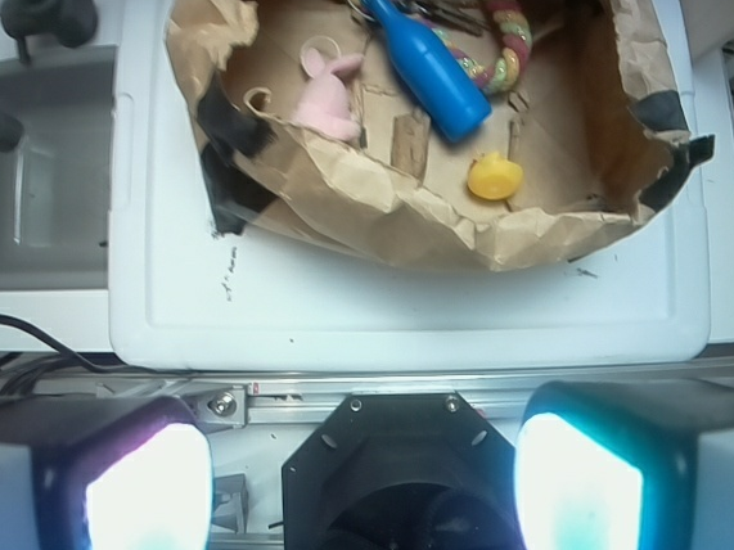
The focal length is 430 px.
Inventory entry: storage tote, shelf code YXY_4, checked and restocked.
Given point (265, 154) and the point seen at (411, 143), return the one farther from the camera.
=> point seen at (411, 143)
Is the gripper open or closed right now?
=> It is open.
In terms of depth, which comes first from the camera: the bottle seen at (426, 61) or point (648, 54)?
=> point (648, 54)
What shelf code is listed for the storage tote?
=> YXY_4
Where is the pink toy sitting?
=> The pink toy is inside the brown paper-lined container, to the left of the blue bottle.
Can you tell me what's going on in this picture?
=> A gripper is positioned over a white surface where a crumpled brown container with black tape holds a blue bottle, a pink toy, a small yellow object and some bits of wood.
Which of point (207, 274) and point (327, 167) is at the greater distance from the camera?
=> point (207, 274)
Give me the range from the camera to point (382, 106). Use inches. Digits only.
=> 11
